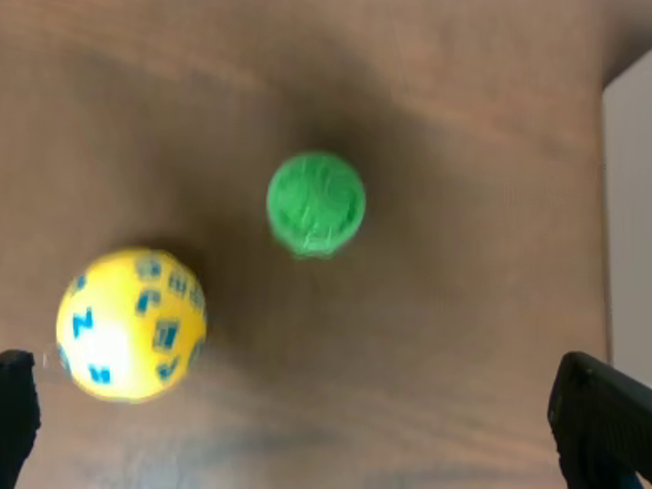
If this photo were printed on thin paper and held up to a light, would the green toy look to the right or left of the yellow ball when seen from the front?
right
If the arms must not cross, with one working from the image's left and the other from its right, which object goes to the right arm, the green toy or the yellow ball?
the green toy
If the image were displayed upside down on a monitor, which of the yellow ball or the green toy would a viewer see further down the screen?
the green toy
In image coordinates where y increases downward, which object has the smaller y value: the yellow ball or the green toy?
the green toy
